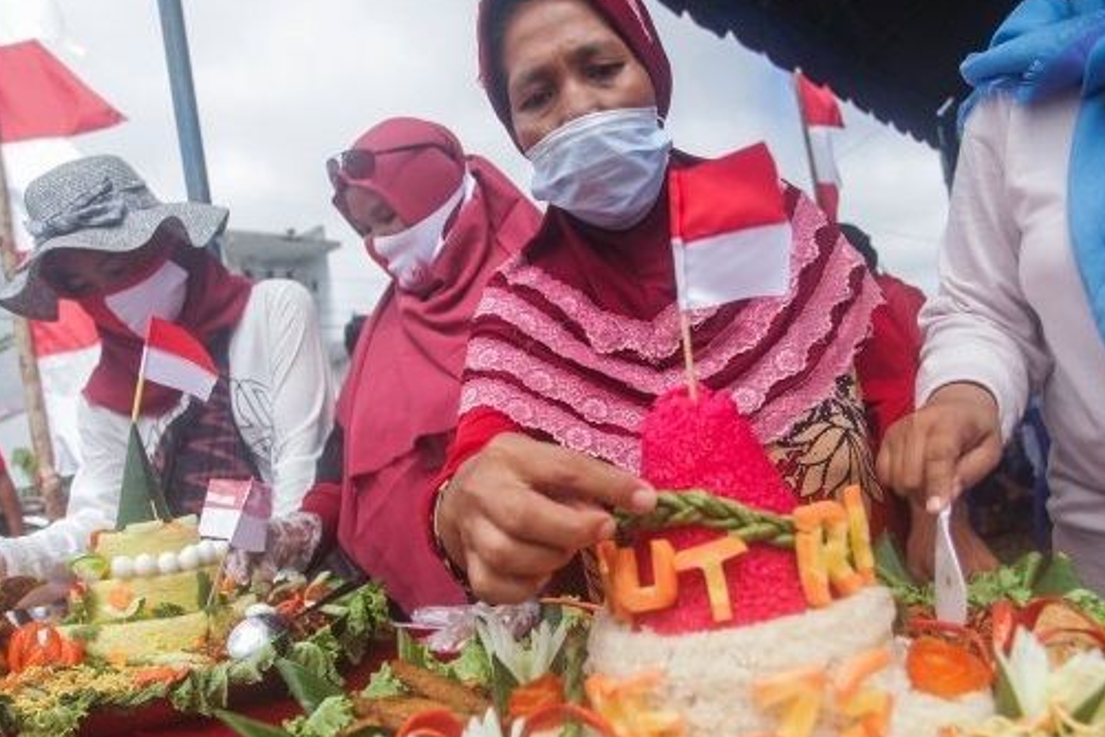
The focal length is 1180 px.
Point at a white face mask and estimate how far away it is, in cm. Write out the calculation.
Position in the image: (603, 166)
Opposite edges: (532, 186), (671, 148)
Span in the image = √((671 − 532)² + (186 − 148)²) = 144 px
True span ≈ 15.6 cm
Depth = focal length × true span ÷ span in the image = 1180 × 15.6 ÷ 144 = 127.8 cm
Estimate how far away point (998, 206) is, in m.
1.202
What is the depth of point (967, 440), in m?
1.043
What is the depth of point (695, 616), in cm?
84.4
